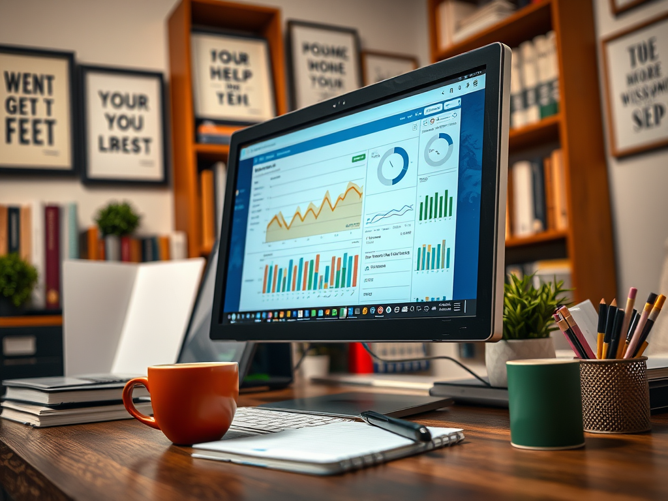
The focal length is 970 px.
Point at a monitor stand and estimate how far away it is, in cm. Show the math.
Pixel: (361, 405)
Opposite edges: (258, 406), (451, 404)
Apparent span = √((451 - 258)² + (406 - 404)²) = 193 px
True span ≈ 23.8 cm
Depth = focal length × true span / apparent span = 970 × 23.8 / 193 = 119.6 cm
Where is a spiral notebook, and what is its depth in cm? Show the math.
Pixel: (325, 447)
Opposite edges: (192, 455), (463, 439)
Apparent span = √((463 - 192)² + (455 - 439)²) = 271 px
True span ≈ 25.8 cm
Depth = focal length × true span / apparent span = 970 × 25.8 / 271 = 92.3 cm
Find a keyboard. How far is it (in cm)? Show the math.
Pixel: (273, 421)
Opposite edges: (229, 426), (353, 420)
Apparent span = √((353 - 229)² + (426 - 420)²) = 124 px
True span ≈ 13.8 cm
Depth = focal length × true span / apparent span = 970 × 13.8 / 124 = 108.0 cm
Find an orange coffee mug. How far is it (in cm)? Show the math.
Pixel: (188, 399)
Opposite edges: (122, 402), (238, 396)
Apparent span = √((238 - 122)² + (402 - 396)²) = 116 px
True span ≈ 11.8 cm
Depth = focal length × true span / apparent span = 970 × 11.8 / 116 = 98.7 cm
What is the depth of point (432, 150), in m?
1.124
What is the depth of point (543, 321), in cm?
119.2
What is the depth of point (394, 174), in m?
1.163
